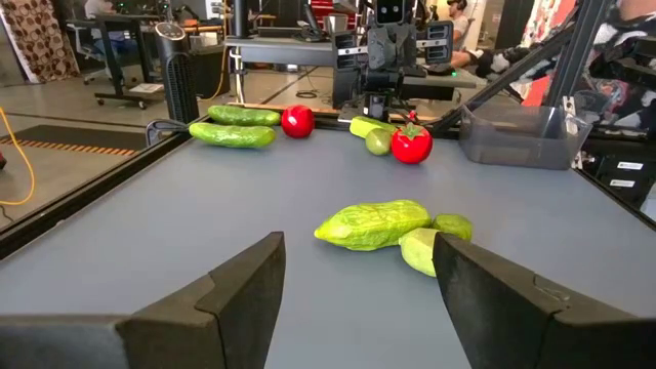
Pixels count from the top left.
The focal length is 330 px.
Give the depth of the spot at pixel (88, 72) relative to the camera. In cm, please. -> approx. 493.9 centimeters
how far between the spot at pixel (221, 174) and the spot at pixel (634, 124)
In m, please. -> approx. 0.897 meters
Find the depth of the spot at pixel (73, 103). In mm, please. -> approx. 3904 millimeters
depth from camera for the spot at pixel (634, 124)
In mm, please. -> approx. 744 millimeters
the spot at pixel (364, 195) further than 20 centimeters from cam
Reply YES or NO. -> YES
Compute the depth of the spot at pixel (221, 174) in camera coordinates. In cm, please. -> approx. 52.4 centimeters
